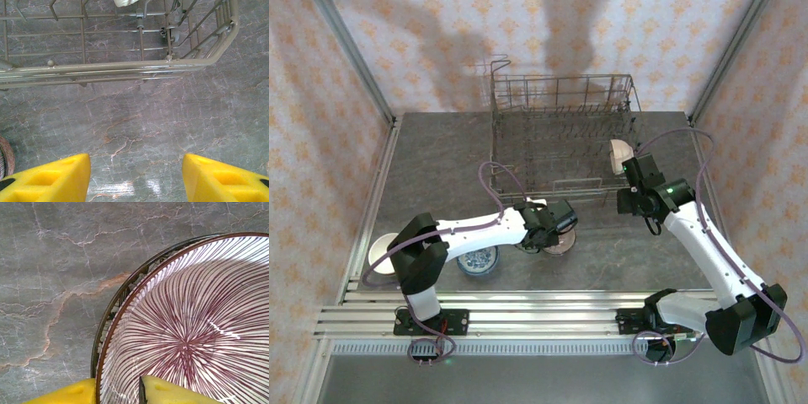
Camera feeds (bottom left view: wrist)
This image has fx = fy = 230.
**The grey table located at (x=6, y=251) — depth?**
Around 0.138 metres

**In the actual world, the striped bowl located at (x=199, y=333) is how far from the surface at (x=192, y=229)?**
Around 0.069 metres

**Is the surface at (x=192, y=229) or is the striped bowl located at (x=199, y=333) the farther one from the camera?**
The surface at (x=192, y=229)

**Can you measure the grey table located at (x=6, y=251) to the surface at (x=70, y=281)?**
Around 0.044 metres

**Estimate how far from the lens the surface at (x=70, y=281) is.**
Around 0.146 metres

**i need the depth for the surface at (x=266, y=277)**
Around 0.108 metres

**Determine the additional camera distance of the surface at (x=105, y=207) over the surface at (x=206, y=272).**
Around 0.035 metres

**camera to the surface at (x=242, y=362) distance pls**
Around 0.128 metres

